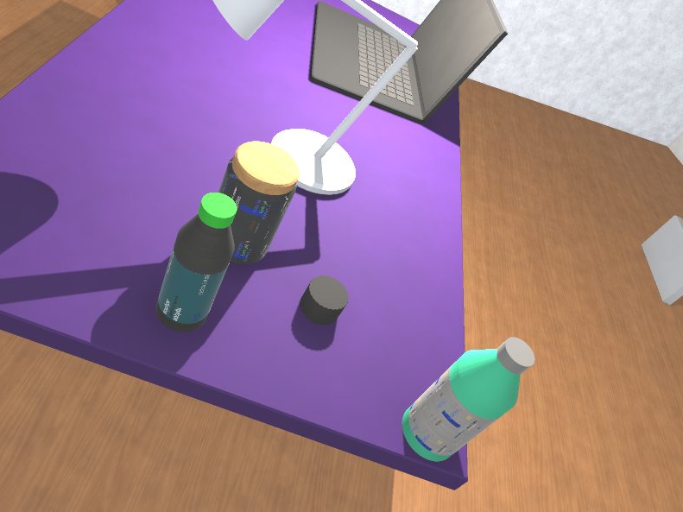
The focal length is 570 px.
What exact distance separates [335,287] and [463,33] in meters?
0.65

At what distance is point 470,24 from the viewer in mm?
1043

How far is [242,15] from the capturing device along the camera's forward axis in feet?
1.95

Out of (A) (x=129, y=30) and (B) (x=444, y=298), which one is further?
(A) (x=129, y=30)

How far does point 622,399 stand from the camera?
6.280ft

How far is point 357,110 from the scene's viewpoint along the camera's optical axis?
2.526 feet

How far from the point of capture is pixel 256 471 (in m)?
1.25

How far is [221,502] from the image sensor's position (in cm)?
117.3

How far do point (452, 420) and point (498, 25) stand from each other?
70.4cm

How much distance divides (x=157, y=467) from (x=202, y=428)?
127mm

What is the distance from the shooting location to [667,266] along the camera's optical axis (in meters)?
2.51

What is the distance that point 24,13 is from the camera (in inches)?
78.26

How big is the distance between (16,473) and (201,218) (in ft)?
2.90

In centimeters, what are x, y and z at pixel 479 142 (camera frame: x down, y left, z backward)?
(-55.7, -67.5, -276.3)

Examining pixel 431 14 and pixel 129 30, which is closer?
pixel 129 30

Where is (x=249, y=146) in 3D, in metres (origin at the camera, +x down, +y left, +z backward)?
(-0.115, 0.096, -0.591)

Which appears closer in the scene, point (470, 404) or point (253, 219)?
point (470, 404)

